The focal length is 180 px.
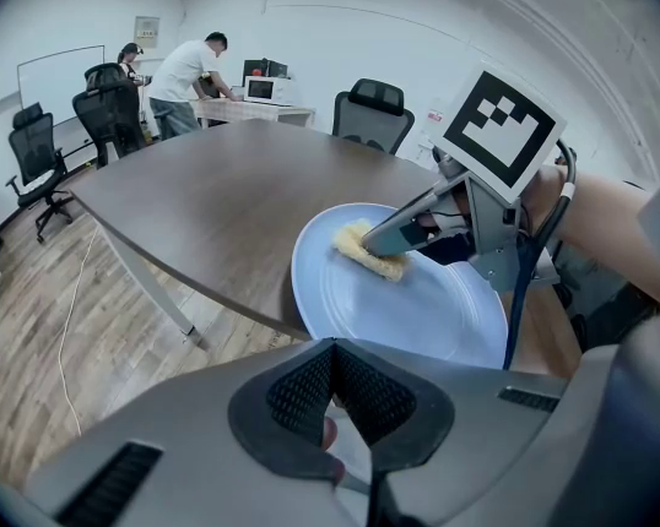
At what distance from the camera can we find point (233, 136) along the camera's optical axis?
1.520 ft

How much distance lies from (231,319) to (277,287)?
919 mm

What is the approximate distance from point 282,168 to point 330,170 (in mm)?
115

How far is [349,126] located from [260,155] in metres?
1.022

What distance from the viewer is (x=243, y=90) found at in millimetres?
1615

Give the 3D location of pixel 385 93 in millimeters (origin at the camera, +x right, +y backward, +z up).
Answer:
(363, -890, 1088)

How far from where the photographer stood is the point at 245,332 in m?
0.889

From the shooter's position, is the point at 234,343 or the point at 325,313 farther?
the point at 234,343

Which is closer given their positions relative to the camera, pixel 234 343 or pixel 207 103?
pixel 234 343

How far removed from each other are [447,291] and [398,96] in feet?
4.334

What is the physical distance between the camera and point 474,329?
0.178 metres

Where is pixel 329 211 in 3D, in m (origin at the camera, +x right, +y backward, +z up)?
(-0.001, -0.218, 0.063)

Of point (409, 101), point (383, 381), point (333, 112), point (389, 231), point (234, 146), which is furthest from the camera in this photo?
point (333, 112)

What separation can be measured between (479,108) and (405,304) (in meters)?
0.185

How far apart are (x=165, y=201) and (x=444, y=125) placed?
0.343 m

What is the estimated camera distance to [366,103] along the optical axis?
0.964 metres

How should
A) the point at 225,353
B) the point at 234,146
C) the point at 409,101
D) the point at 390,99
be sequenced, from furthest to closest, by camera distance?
the point at 409,101
the point at 390,99
the point at 225,353
the point at 234,146

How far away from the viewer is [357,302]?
0.602 ft

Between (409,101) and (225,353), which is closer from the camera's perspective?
(225,353)

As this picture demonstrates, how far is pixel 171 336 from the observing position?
0.748 metres

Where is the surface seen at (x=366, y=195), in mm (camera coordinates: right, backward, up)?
(74, -358, 139)

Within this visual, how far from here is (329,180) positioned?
367 millimetres

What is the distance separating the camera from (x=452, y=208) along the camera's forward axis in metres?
0.118
